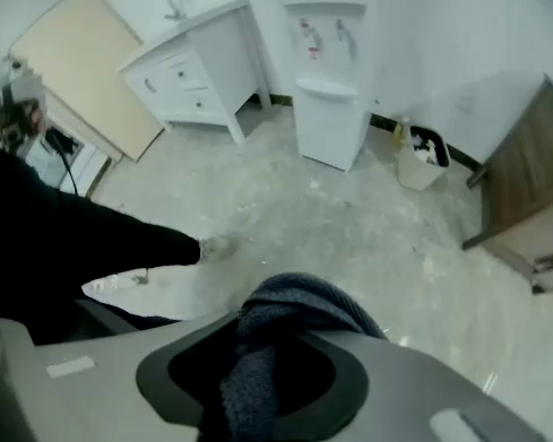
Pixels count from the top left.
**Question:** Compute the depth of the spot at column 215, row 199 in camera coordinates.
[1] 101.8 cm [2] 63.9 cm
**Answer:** [1]

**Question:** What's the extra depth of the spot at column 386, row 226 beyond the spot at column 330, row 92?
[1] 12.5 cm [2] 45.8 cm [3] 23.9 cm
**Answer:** [3]

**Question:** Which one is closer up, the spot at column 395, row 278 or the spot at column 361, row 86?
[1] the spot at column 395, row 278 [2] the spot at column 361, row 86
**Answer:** [2]

